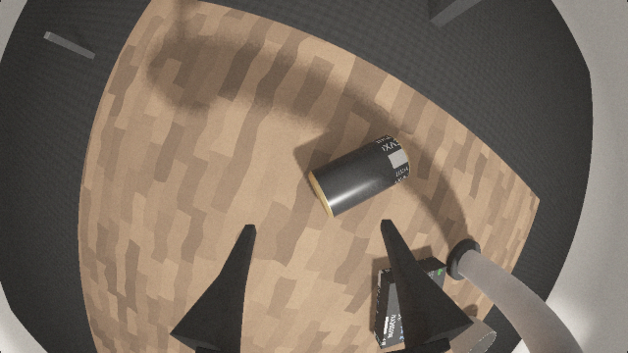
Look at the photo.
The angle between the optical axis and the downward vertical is 10°.
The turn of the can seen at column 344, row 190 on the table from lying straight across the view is 25°.
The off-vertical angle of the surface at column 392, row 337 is 90°.
